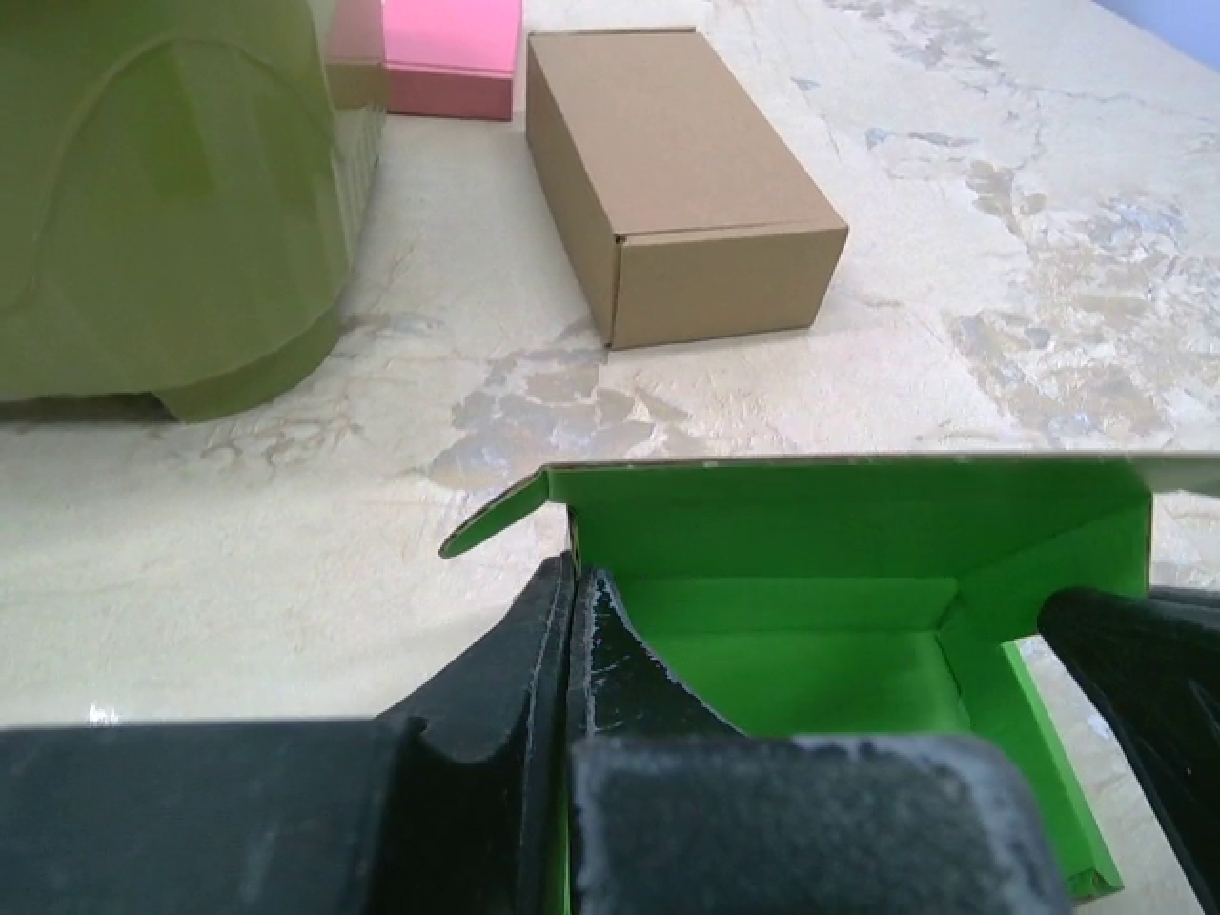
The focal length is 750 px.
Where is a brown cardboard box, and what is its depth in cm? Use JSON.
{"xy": [696, 229], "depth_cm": 27.0}
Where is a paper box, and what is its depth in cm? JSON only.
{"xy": [824, 595], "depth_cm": 21.3}
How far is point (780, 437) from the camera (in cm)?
28.0
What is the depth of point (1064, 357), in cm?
32.4
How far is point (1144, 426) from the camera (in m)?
0.301
